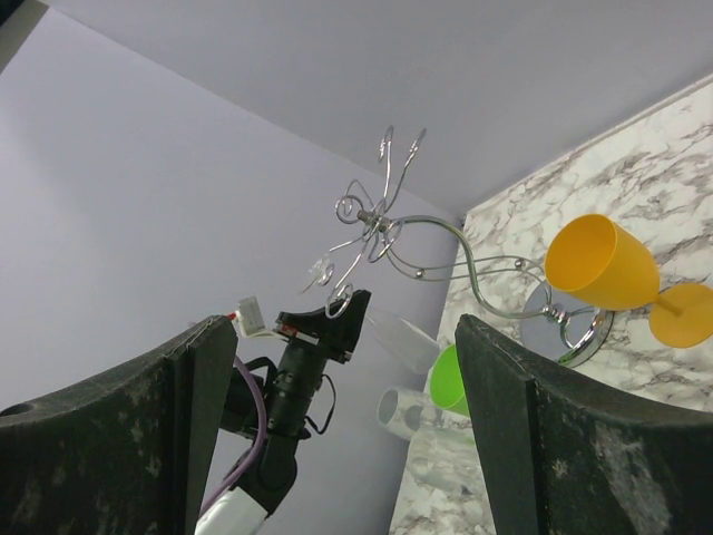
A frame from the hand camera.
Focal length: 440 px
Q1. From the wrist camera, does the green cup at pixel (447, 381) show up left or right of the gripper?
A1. right

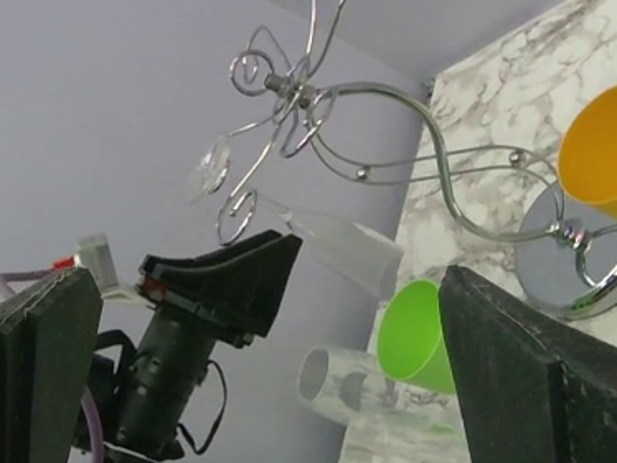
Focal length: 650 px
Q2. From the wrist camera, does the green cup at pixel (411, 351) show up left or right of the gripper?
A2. right

